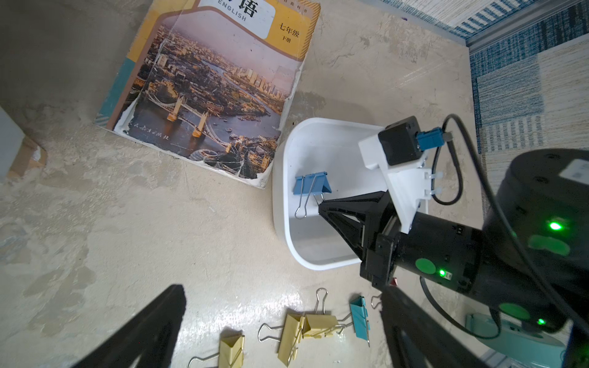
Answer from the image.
### Which way and how far, horizontally and vertically, to line the fingers up with the book (centimeters)?
left by 8.7cm, up by 6.2cm

### Determine whether the gripper is lined up with the storage box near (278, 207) to a tolerance of 3cm. True or false?
false

### How far past the fingertips, in the pointing direction, is the book (centimeters)?
18.7cm

